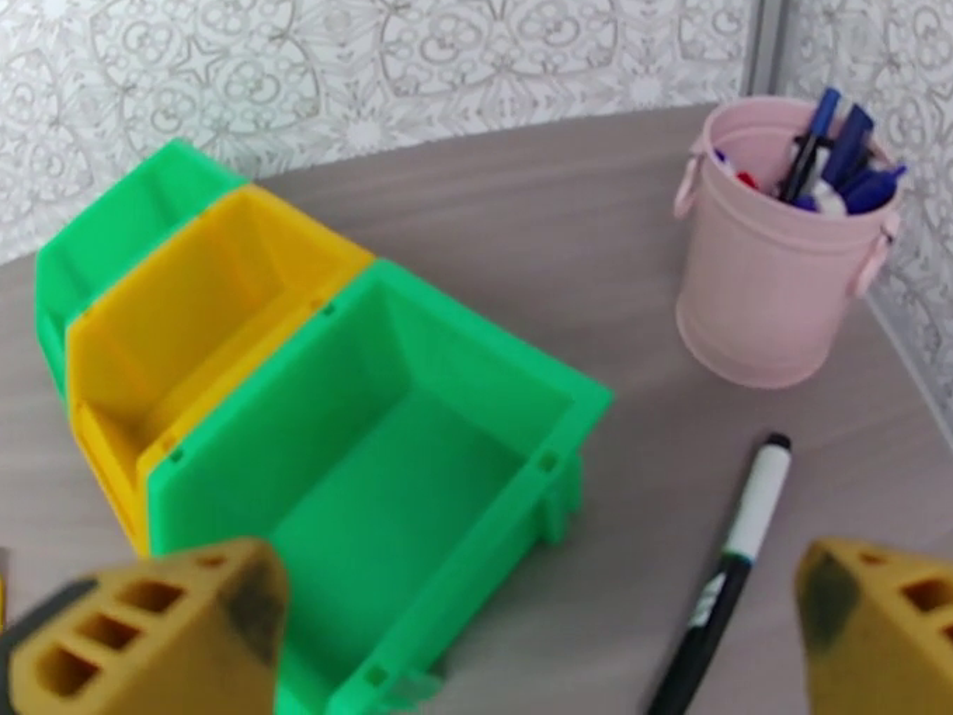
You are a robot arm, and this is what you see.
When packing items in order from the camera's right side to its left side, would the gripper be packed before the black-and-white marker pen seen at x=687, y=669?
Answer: no
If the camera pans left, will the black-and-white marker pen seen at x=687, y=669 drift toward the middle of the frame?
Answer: no
